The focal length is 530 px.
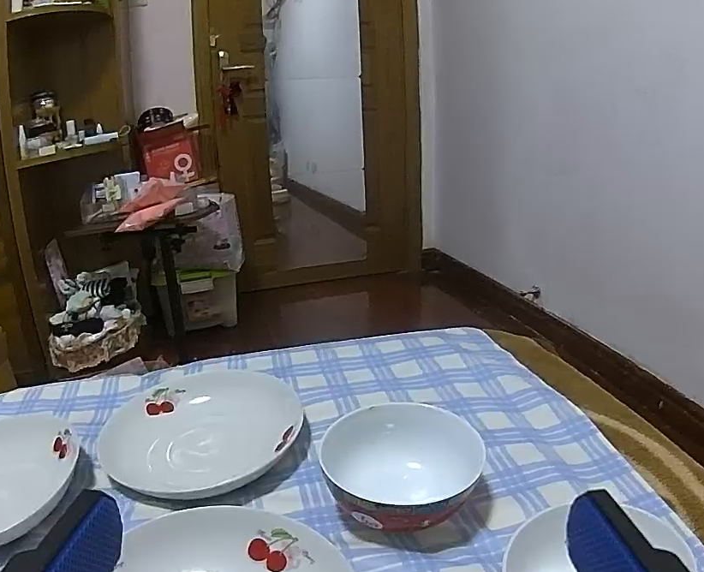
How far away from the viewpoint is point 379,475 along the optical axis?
37.5cm

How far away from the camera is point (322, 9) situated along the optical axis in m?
1.991

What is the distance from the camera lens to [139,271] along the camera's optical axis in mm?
1696

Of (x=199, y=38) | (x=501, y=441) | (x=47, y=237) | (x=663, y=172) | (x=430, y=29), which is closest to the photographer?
(x=501, y=441)

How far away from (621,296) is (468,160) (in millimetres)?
900

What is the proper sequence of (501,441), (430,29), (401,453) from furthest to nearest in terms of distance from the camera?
(430,29), (501,441), (401,453)

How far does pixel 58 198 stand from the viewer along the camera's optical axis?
1.485m

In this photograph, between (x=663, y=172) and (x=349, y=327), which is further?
(x=349, y=327)

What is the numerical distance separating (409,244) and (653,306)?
4.257 ft

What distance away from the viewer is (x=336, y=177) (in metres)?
2.246

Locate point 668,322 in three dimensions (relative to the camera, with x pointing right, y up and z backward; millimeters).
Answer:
(787, -72, -1145)

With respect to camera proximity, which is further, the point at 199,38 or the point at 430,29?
the point at 430,29

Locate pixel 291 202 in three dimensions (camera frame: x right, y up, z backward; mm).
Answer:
(-256, 359, -2238)

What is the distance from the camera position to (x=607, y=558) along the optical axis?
81 mm

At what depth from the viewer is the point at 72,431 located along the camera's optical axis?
414 mm

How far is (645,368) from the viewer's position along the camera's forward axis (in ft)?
4.050

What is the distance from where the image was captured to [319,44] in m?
2.039

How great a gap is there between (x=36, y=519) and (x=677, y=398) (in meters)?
1.314

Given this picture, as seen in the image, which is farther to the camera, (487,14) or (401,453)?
(487,14)

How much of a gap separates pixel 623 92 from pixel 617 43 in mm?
137

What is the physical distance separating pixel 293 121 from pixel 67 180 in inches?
38.58

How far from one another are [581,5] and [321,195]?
1.348 m

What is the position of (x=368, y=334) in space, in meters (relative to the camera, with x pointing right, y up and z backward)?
(0.057, -0.165, -1.811)
